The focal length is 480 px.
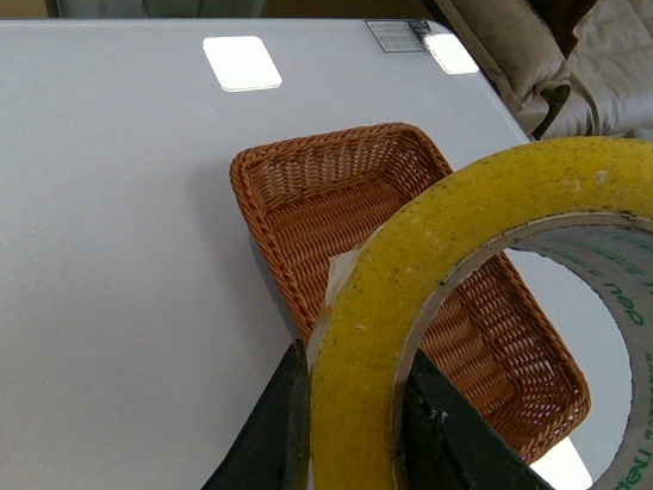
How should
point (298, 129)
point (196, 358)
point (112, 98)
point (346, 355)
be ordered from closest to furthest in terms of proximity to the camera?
point (346, 355) → point (196, 358) → point (112, 98) → point (298, 129)

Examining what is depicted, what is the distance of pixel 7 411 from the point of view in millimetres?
326

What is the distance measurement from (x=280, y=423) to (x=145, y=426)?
13.23 inches

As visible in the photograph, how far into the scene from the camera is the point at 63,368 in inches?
14.00

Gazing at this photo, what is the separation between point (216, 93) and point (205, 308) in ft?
0.917

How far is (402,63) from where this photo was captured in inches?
29.30

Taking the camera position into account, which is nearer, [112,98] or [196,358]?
[196,358]

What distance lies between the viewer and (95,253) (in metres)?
0.414

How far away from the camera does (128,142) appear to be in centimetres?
48.6

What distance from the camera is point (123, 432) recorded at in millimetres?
350

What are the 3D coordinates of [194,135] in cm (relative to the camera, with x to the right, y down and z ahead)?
(-14.6, -12.1, 52.3)

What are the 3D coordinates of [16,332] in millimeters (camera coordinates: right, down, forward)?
(-242, 68, 355)

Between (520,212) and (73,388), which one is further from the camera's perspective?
(73,388)

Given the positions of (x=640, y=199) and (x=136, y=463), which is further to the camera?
(x=136, y=463)

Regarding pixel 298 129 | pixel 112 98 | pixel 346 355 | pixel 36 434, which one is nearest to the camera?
pixel 346 355

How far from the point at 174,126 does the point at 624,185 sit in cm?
49.6

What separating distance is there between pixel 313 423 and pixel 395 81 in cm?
69.4

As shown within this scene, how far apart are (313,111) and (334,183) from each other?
0.142 metres

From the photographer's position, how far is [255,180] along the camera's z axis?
0.454m

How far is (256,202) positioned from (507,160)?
0.342m

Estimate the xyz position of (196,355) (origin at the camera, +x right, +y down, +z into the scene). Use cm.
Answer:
(-11.2, 9.5, 40.0)

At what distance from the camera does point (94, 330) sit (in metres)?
0.380

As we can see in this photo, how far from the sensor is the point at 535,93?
3.517 feet
